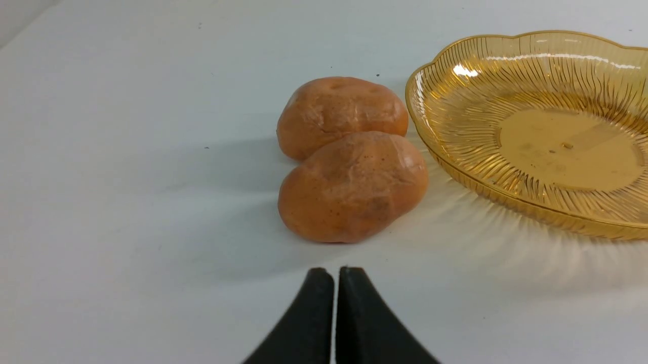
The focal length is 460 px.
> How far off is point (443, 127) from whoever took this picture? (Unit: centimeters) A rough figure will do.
36
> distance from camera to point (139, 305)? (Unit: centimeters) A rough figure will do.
26
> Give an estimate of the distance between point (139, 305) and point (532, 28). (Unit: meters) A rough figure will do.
0.50
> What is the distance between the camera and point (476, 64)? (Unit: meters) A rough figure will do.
0.40
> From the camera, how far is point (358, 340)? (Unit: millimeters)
81
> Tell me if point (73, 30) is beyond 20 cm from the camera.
yes
